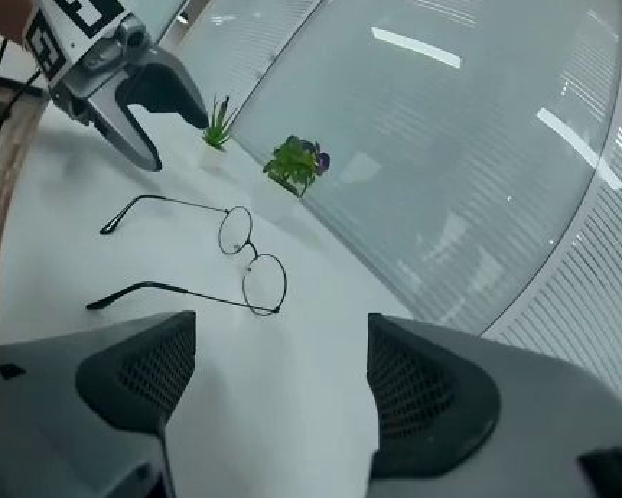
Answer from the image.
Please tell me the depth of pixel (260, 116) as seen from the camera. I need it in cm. About 70.8 centimetres
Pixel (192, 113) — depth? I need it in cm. About 19.2 centimetres
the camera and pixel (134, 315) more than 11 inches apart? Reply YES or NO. NO
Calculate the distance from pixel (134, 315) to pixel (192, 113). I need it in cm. About 21.5 centimetres
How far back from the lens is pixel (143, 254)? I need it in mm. About 147 millimetres
